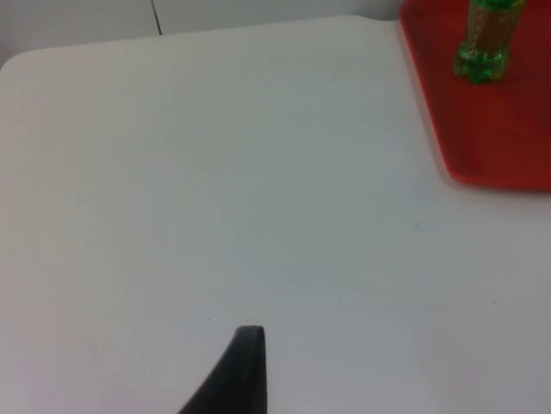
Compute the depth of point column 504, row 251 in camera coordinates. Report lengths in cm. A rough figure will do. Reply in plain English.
Measured from the camera, point column 504, row 251 is 47 centimetres away.
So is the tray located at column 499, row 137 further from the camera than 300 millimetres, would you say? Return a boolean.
True
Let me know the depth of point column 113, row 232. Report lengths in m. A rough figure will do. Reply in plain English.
The z-distance from the camera to point column 113, row 232 is 0.51 metres.
